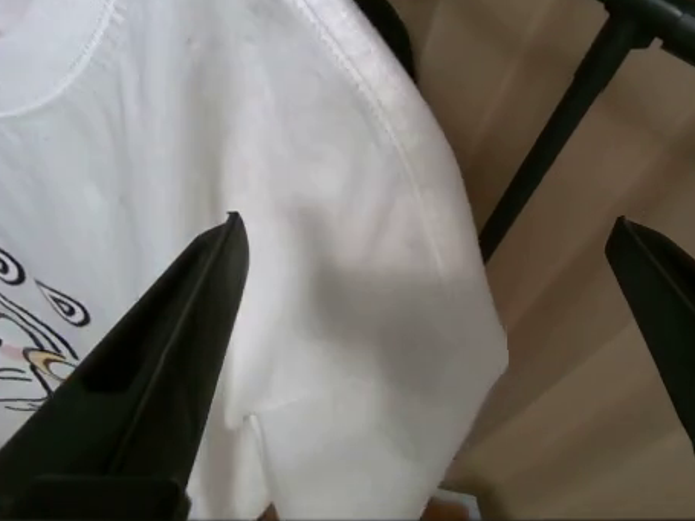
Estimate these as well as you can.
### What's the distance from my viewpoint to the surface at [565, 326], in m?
0.730 metres.

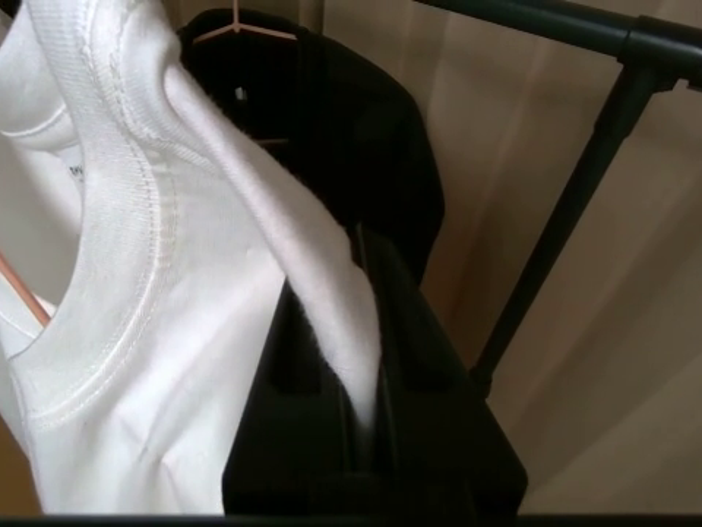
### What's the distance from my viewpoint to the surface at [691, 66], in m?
0.266 metres.

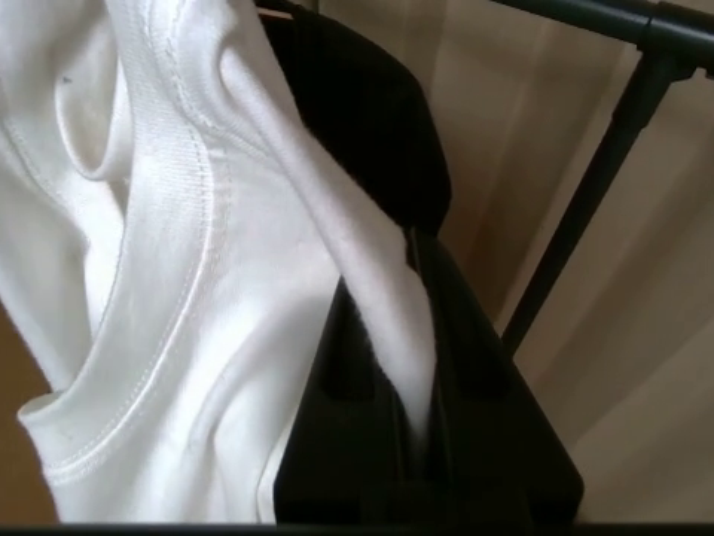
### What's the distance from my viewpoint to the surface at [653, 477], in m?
0.871 metres.

